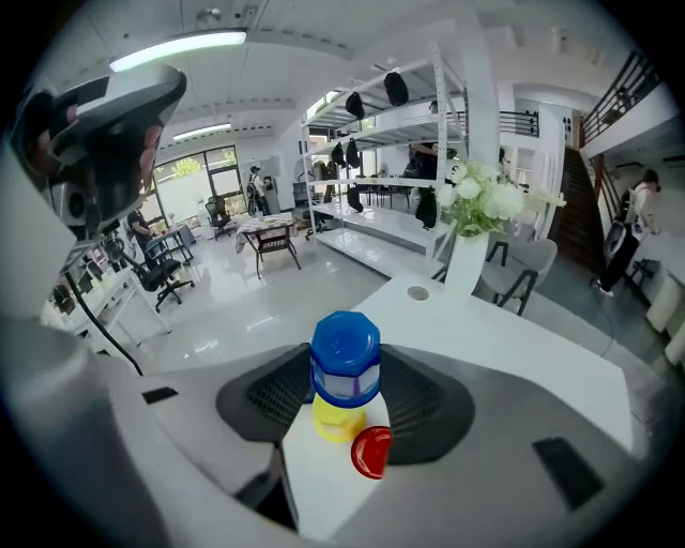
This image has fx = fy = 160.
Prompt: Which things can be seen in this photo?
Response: There are blue, yellow and red objects by the gripper, a white table, white flowers, metal shelving, chairs and some people.

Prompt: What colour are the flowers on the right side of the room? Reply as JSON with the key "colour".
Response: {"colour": "white"}

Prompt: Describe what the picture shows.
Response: A gripper with dark pads is around a blue object over a white surface, in a bright room with shelves, chairs and people in the background.

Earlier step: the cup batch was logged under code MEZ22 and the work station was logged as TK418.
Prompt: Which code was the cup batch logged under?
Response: The cup batch was logged under code MEZ22.

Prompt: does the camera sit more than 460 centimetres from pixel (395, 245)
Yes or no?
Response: No.

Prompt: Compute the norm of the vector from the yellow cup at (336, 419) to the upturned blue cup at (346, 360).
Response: 11.2 centimetres.

